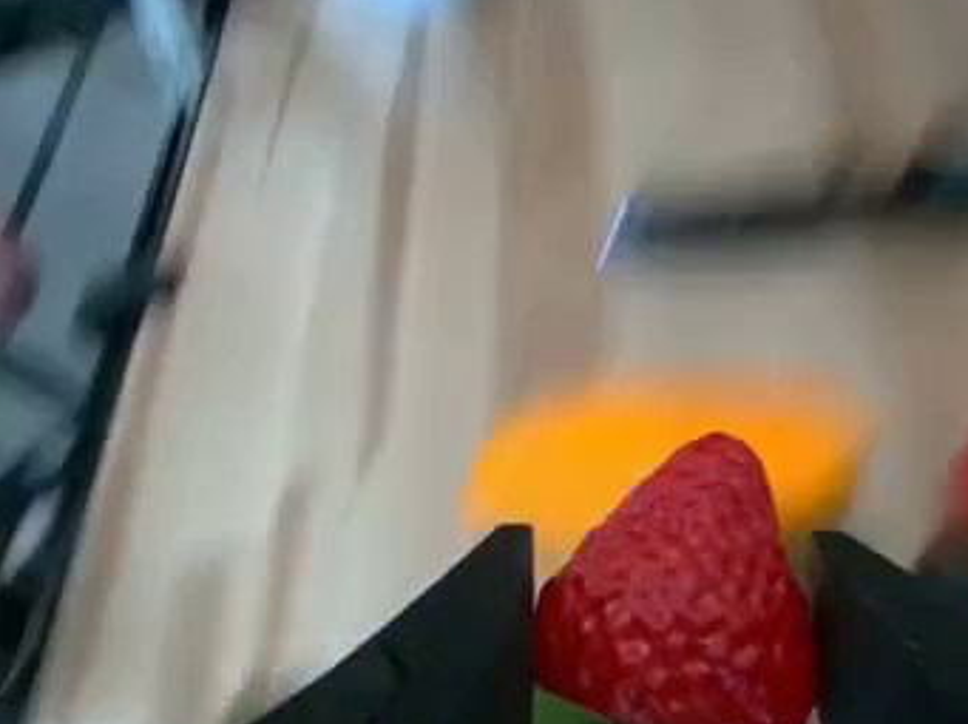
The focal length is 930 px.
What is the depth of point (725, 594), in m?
0.092
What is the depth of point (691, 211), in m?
0.341
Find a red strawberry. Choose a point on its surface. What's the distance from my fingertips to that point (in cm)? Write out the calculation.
Where the fingertips would meet: pixel (677, 569), depth ≈ 10.9 cm
Red strawberry: pixel (677, 648), depth ≈ 8.9 cm
Ahead = object depth − fingertip depth = 8.9 − 10.9 = -2.0 cm
Right of the fingertips ≈ -0.2 cm
Down from the fingertips ≈ 0.4 cm
Distance = √(ahead² + right² + down²) = √((-2.0)² + (-0.2)² + 0.4²) = 2.0 cm
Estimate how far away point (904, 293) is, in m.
0.299
